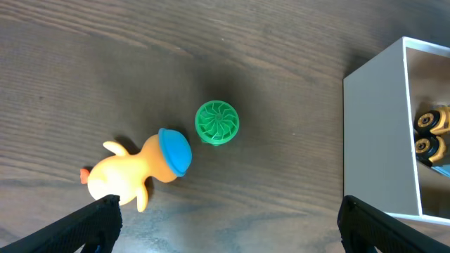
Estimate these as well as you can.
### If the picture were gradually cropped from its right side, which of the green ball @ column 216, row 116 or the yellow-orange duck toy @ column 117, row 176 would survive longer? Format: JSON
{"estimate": "the yellow-orange duck toy"}

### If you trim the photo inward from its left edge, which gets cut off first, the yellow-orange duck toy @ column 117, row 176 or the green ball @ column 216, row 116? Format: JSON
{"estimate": "the yellow-orange duck toy"}

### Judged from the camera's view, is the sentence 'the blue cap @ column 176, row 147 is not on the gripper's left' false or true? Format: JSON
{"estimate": "false"}

